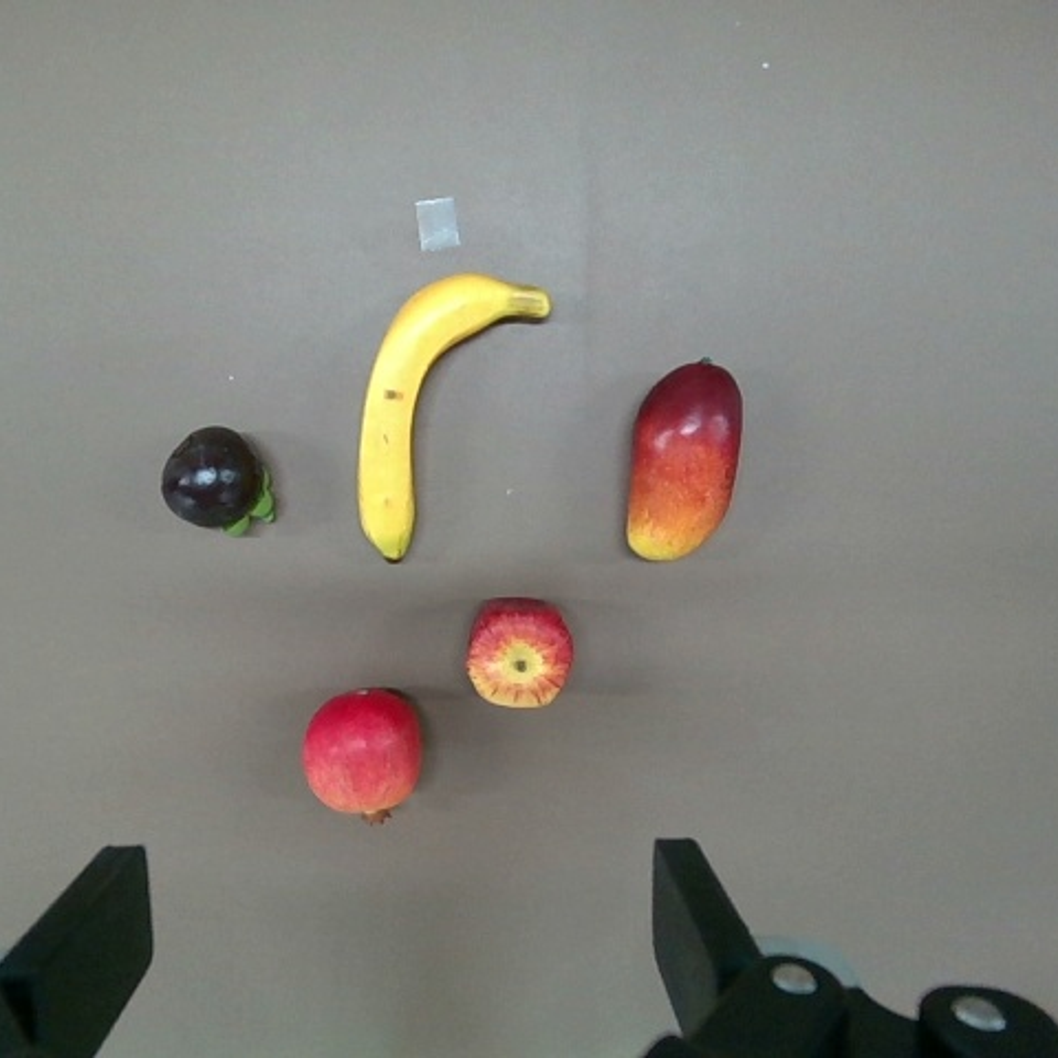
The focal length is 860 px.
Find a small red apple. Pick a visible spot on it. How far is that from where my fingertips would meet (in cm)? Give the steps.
Where the fingertips would meet: pixel (407, 861), depth ≈ 16.4 cm
Small red apple: pixel (521, 640), depth ≈ 51.3 cm
Forward = object depth − fingertip depth = 51.3 − 16.4 = 34.9 cm
Right of the fingertips ≈ 4.6 cm
Down from the fingertips ≈ -0.1 cm
Total distance = √(forward² + right² + down²) = √(34.9² + 4.6² + (-0.1)²) = 35.2 cm
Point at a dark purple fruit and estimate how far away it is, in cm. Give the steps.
Pixel: (212, 486)
Opposite edges: (178, 515), (247, 446)
Span in the image = √((247 − 178)² + (515 − 446)²) = 98 px
Actual span ≈ 5.8 cm
Distance = focal length × actual span / span in the image = 860 × 5.8 / 98 = 50.9 cm
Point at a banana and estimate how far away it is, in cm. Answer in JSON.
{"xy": [457, 307], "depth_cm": 50.6}
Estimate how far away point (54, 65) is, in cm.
51.9
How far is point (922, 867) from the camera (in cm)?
59.1
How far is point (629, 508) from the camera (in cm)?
53.1
